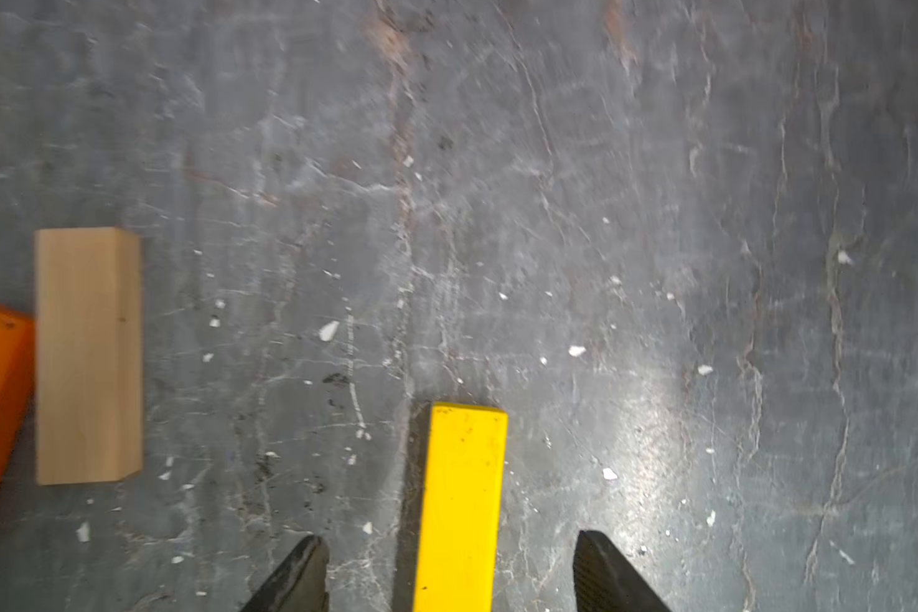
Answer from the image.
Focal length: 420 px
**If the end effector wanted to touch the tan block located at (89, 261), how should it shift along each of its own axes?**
left by 13.5 cm; up by 3.9 cm; forward by 8.8 cm

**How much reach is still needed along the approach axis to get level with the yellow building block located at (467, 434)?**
6.2 cm

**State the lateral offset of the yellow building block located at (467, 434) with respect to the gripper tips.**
right by 0.6 cm

